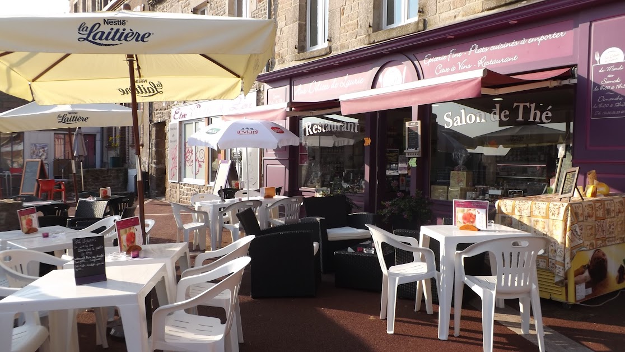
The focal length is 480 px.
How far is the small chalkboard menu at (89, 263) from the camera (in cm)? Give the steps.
Opposite edges: (88, 236), (88, 284)
Physical size ≈ 27.9 cm
Size in pixels = 284 - 236 = 48 px
Depth = focal length × physical size / size in pixels = 480 × 27.9 / 48 = 279.0 cm
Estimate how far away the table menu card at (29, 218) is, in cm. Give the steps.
Opposite edges: (25, 208), (31, 233)
Physical size ≈ 25.0 cm
Size in pixels = √((31 - 25)² + (233 - 208)²) = 26 px
Depth = focal length × physical size / size in pixels = 480 × 25.0 / 26 = 461.5 cm
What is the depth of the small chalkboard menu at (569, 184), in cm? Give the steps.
Opposite edges: (570, 168), (570, 201)
Physical size ≈ 35.5 cm
Size in pixels = 201 - 168 = 33 px
Depth = focal length × physical size / size in pixels = 480 × 35.5 / 33 = 516.4 cm
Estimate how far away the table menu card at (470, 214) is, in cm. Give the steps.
Opposite edges: (452, 213), (488, 213)
Physical size ≈ 34.2 cm
Size in pixels = 488 - 452 = 36 px
Depth = focal length × physical size / size in pixels = 480 × 34.2 / 36 = 456.0 cm
